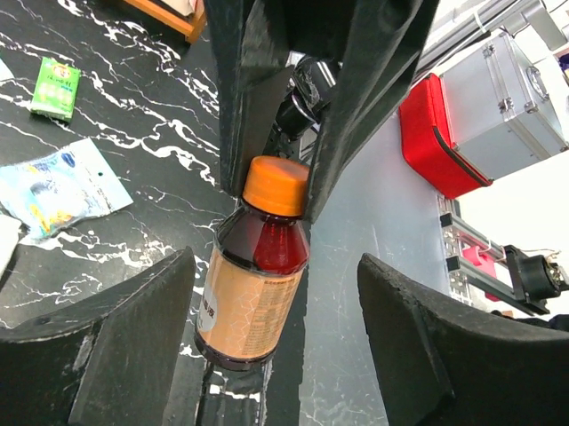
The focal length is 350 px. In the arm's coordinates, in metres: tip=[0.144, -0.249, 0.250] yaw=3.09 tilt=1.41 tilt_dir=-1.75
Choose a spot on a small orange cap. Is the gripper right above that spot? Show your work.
Small orange cap: pixel (276, 185)
Going straight down, the gripper lands at: (273, 259)
Error right in the image ≈ -0.014 m
Error up in the image ≈ 0.021 m
Image right, in the arm's axes = (cos(yaw), sin(yaw)) = (cos(3.09), sin(3.09)) = (-0.999, 0.052)
Image up, in the arm's axes = (-sin(yaw), cos(yaw)) = (-0.052, -0.999)
Move = error right · image right + error up · image up = -0.014 · (-0.999, 0.052) + 0.021 · (-0.052, -0.999) = (0.013, -0.022) m
New position = tip + move = (0.144, -0.249) + (0.013, -0.022) = (0.157, -0.271) m
Length of the move = √(0.013² + (-0.022)²) = 0.026 m
Lined up (within 0.02 m)? 0.026 ≥ 0.02, so no
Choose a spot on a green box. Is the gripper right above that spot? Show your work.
Green box: pixel (58, 79)
Going straight down, the gripper lands at: (273, 259)
Error right in the image ≈ -0.114 m
Error up in the image ≈ 0.225 m
Image right, in the arm's axes = (cos(yaw), sin(yaw)) = (cos(3.09), sin(3.09)) = (-0.999, 0.052)
Image up, in the arm's axes = (-sin(yaw), cos(yaw)) = (-0.052, -0.999)
Move = error right · image right + error up · image up = -0.114 · (-0.999, 0.052) + 0.225 · (-0.052, -0.999) = (0.102, -0.231) m
New position = tip + move = (0.144, -0.249) + (0.102, -0.231) = (0.246, -0.480) m
Length of the move = √(0.102² + (-0.231)²) = 0.253 m
Lined up (within 0.02 m)? 0.253 ≥ 0.02, so no
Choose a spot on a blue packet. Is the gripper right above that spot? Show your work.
Blue packet: pixel (62, 188)
Going straight down, the gripper lands at: (273, 259)
Error right in the image ≈ -0.078 m
Error up in the image ≈ 0.116 m
Image right, in the arm's axes = (cos(yaw), sin(yaw)) = (cos(3.09), sin(3.09)) = (-0.999, 0.052)
Image up, in the arm's axes = (-sin(yaw), cos(yaw)) = (-0.052, -0.999)
Move = error right · image right + error up · image up = -0.078 · (-0.999, 0.052) + 0.116 · (-0.052, -0.999) = (0.072, -0.120) m
New position = tip + move = (0.144, -0.249) + (0.072, -0.120) = (0.216, -0.369) m
Length of the move = √(0.072² + (-0.120)²) = 0.140 m
Lined up (within 0.02 m)? 0.140 ≥ 0.02, so no
